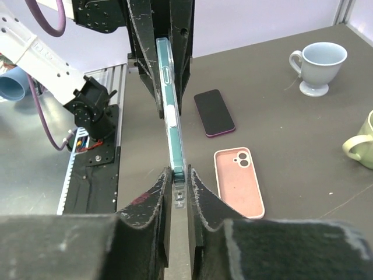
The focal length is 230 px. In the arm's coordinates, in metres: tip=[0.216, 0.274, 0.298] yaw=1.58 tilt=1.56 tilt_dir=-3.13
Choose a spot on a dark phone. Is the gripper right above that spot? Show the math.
Dark phone: pixel (214, 112)
Going straight down, the gripper lands at: (209, 264)
Error right in the image ≈ 0.034 m
Error up in the image ≈ 0.331 m
Image right, in the arm's axes = (cos(yaw), sin(yaw)) = (cos(1.58), sin(1.58)) = (-0.009, 1.000)
Image up, in the arm's axes = (-sin(yaw), cos(yaw)) = (-1.000, -0.009)
Move = error right * image right + error up * image up = 0.034 * (-0.009, 1.000) + 0.331 * (-1.000, -0.009) = (-0.331, 0.031) m
Goal = tip + move = (0.216, 0.274) + (-0.331, 0.031) = (-0.115, 0.305) m
Length of the move = sqrt((-0.331)^2 + 0.031^2) = 0.332 m
Lined up (within 0.02 m)? 0.332 >= 0.02, so no
